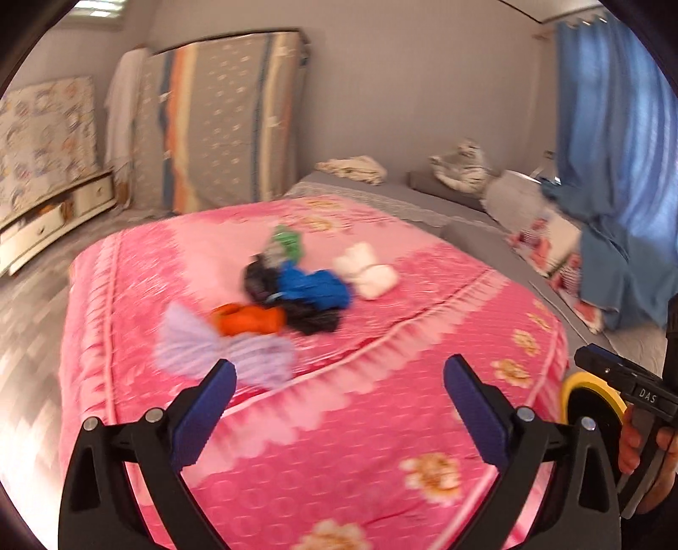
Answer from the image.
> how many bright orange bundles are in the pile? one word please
one
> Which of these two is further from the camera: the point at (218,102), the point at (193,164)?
point at (193,164)
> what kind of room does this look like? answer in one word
bedroom
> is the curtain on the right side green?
no, the curtain on the right is blue.
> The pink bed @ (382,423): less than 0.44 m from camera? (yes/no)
yes
